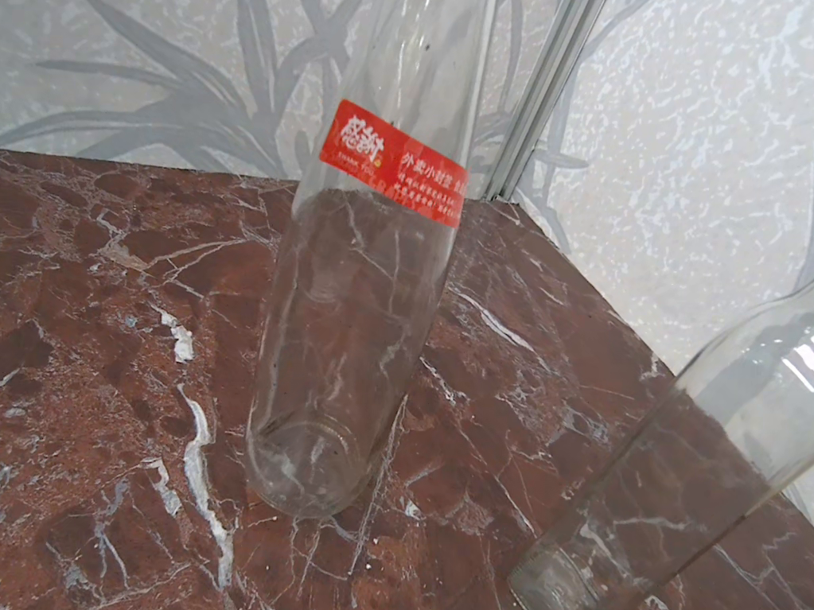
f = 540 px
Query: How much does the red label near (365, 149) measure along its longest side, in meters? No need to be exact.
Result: 0.05 meters
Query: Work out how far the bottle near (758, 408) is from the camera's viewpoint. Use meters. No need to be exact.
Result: 0.20 meters
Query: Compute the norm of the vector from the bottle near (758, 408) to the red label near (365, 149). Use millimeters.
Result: 169 millimeters
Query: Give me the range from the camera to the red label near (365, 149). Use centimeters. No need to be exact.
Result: 18 centimeters
